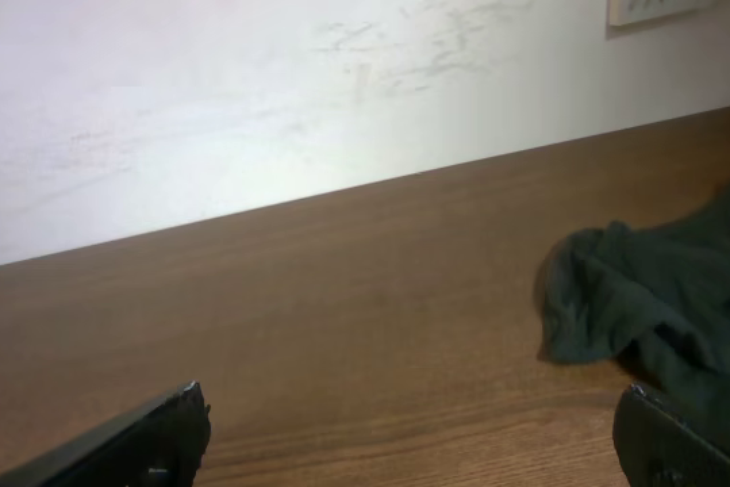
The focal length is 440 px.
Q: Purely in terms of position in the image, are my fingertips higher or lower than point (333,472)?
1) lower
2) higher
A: 2) higher
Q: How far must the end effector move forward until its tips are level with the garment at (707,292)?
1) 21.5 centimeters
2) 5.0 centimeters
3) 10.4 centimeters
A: 1) 21.5 centimeters
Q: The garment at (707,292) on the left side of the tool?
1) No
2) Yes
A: 1) No
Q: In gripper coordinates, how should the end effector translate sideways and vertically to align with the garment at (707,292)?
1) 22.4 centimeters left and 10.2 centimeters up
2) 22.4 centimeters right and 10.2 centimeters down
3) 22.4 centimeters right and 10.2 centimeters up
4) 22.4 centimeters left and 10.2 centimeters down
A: 2) 22.4 centimeters right and 10.2 centimeters down
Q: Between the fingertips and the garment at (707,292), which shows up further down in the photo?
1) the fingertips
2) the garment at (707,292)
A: 1) the fingertips
